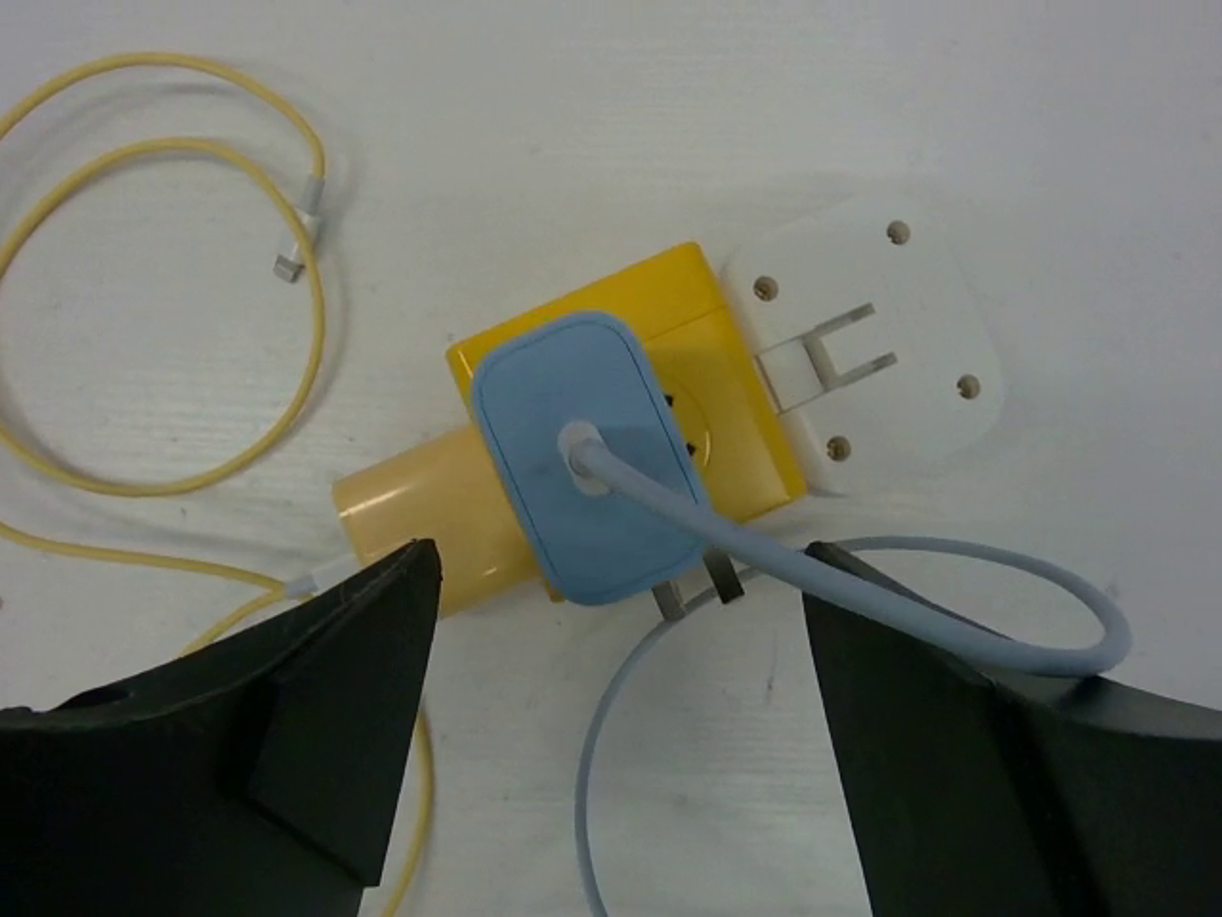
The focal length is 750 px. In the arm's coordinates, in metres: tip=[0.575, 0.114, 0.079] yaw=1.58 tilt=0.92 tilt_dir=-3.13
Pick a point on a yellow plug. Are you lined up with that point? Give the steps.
Yellow plug: pixel (440, 491)
Going straight down, the gripper lands at: (619, 560)
Gap right in the picture ≈ -0.042 m
Gap up in the picture ≈ 0.014 m
Picture right, in the arm's axes = (cos(yaw), sin(yaw)) = (cos(1.58), sin(1.58)) = (-0.009, 1.000)
Picture up, in the arm's axes = (-sin(yaw), cos(yaw)) = (-1.000, -0.009)
Move = gap right × picture right + gap up × picture up = -0.042 × (-0.009, 1.000) + 0.014 × (-1.000, -0.009) = (-0.014, -0.042) m
New position = tip + move = (0.575, 0.114) + (-0.014, -0.042) = (0.561, 0.072) m
Distance to move = √((-0.014)² + (-0.042)²) = 0.044 m
Lined up (within 0.02 m)? 0.044 ≥ 0.02, so no
